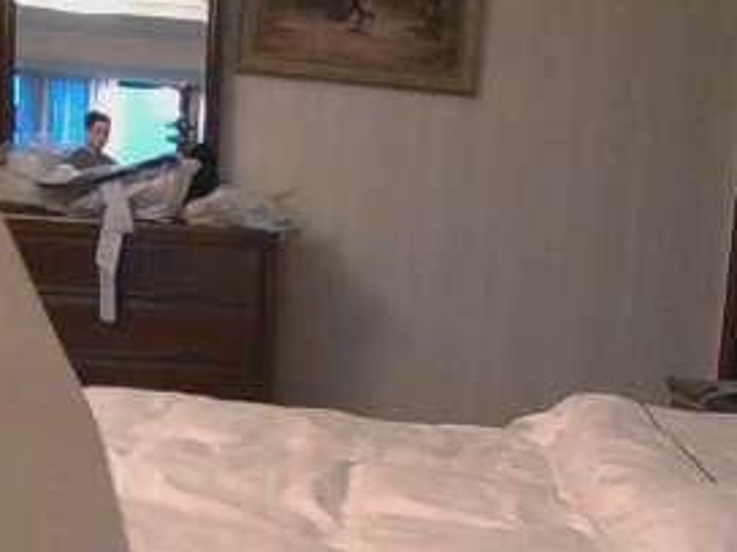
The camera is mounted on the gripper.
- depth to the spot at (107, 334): 127.2 inches
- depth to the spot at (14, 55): 143.5 inches
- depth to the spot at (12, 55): 143.7 inches
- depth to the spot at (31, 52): 143.5 inches
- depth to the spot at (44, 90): 143.9 inches
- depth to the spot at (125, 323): 127.2 inches
